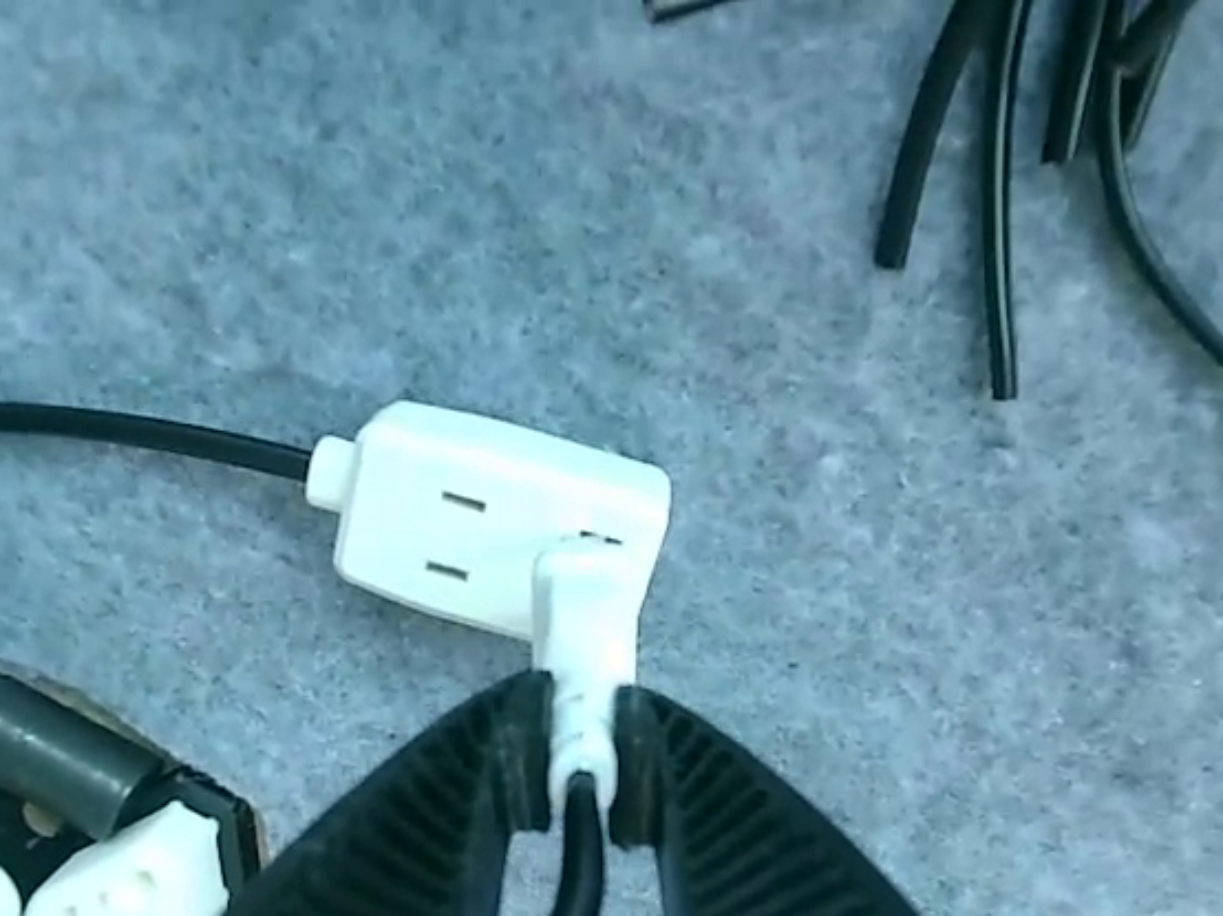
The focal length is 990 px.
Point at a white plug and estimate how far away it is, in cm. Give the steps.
Location: (449, 502)
Opposite edges: (310, 473), (651, 570)
Apparent size = sqrt((651 - 310)^2 + (570 - 473)^2) = 355 px
Physical size ≈ 5.6 cm
Distance = focal length * physical size / apparent size = 990 * 5.6 / 355 = 15.6 cm
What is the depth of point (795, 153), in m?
0.150
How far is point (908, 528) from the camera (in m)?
0.168
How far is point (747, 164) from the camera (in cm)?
15.1
